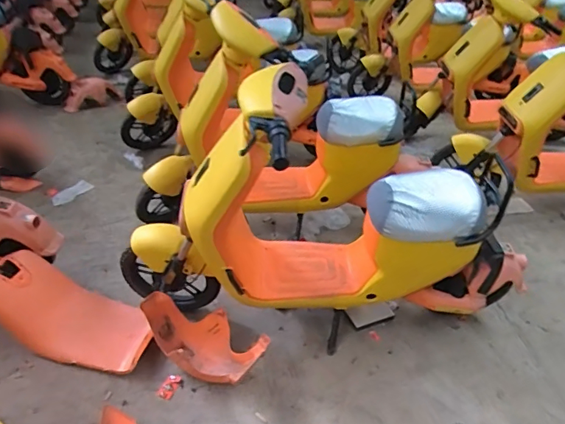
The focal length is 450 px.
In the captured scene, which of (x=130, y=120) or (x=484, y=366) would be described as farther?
(x=130, y=120)

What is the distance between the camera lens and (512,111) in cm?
212.9

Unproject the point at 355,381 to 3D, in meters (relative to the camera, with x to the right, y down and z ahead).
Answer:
(0.253, 0.584, 1.567)

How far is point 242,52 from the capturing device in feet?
5.536

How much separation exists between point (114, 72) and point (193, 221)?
156.6 centimetres

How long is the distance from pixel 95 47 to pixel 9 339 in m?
1.664

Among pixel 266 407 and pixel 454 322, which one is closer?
pixel 266 407

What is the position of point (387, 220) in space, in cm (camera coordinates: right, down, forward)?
(31.7, 2.5, 137.1)

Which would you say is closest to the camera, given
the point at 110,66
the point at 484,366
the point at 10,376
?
the point at 10,376

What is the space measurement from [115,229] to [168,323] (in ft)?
1.976

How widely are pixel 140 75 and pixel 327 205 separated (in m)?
1.103

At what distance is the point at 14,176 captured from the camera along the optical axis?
2.068 m

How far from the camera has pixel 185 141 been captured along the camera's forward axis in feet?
5.605

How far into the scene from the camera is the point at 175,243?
142.4cm

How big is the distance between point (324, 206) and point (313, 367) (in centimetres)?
72.0

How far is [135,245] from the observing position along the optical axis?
1488mm

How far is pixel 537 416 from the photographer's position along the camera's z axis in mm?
1510

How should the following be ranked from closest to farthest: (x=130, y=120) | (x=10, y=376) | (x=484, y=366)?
1. (x=10, y=376)
2. (x=484, y=366)
3. (x=130, y=120)

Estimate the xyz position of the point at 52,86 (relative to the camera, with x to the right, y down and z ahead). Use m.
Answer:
(-1.166, -0.635, 2.309)

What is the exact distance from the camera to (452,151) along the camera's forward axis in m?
2.290

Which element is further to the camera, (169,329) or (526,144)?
(526,144)

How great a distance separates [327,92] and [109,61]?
49.37 inches

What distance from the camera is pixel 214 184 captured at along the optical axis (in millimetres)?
1256
